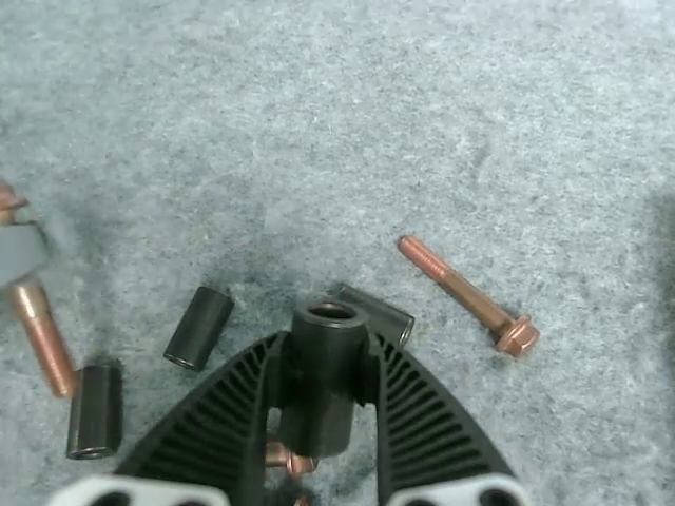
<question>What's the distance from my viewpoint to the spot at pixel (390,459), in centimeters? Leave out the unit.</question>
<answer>8.4</answer>
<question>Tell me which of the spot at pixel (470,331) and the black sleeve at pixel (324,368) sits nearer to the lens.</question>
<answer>black sleeve at pixel (324,368)</answer>
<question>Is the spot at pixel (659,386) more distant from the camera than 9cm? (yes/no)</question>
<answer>Yes.</answer>
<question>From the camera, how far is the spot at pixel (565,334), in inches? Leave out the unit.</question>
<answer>8.1</answer>
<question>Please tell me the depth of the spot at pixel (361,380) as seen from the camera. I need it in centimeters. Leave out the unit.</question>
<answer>11.7</answer>
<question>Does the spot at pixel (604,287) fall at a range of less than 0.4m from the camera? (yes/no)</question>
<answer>Yes.</answer>
